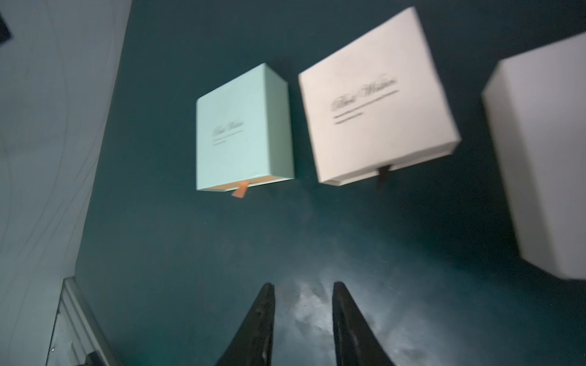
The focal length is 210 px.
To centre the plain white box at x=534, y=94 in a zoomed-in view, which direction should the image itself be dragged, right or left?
Left
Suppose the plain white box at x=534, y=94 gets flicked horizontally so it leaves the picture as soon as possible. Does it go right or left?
Right
